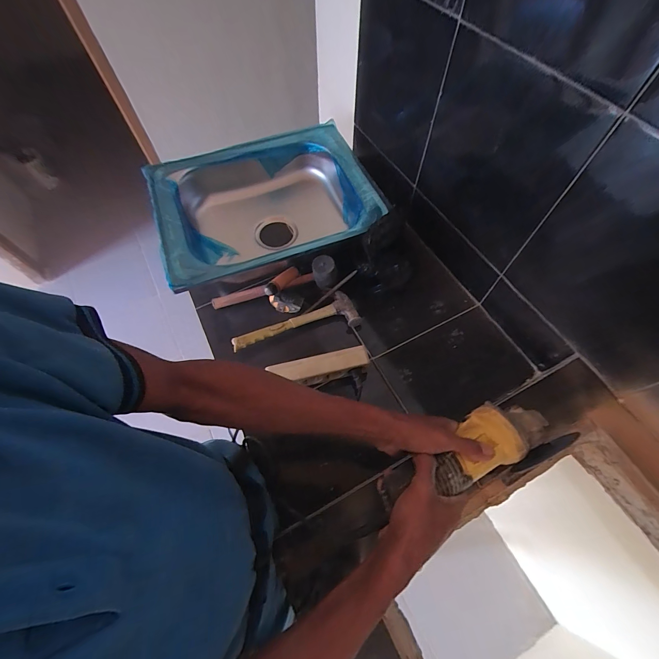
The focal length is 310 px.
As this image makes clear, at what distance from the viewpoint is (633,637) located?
2.602 ft

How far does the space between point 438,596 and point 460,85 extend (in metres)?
1.702

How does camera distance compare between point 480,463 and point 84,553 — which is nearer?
point 84,553

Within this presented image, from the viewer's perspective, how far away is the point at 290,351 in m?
0.741

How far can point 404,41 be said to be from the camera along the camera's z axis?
0.745 metres

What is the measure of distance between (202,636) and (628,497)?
61.1cm

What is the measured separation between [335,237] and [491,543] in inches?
53.55

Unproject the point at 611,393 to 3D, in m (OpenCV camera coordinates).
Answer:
(0.465, 0.105, 0.516)

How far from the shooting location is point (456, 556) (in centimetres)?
129.7

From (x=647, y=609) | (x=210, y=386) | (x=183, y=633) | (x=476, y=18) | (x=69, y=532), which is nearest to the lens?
(x=69, y=532)

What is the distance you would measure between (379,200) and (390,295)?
0.222m

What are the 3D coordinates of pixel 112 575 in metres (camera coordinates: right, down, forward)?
(-0.125, 0.141, 0.180)

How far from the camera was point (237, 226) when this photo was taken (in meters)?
0.841

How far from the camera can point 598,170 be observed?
1.373ft

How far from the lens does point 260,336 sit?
2.189 feet

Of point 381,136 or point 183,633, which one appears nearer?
point 183,633

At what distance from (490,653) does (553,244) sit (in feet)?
4.820

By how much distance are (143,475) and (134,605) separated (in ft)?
0.254

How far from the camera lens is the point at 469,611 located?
1.217m

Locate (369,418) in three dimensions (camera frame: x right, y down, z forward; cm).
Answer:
(5.1, 11.2, 39.6)

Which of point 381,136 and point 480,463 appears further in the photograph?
point 381,136

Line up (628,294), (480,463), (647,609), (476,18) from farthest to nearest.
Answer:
(647,609) > (476,18) > (628,294) > (480,463)

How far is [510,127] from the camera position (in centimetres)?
59.2
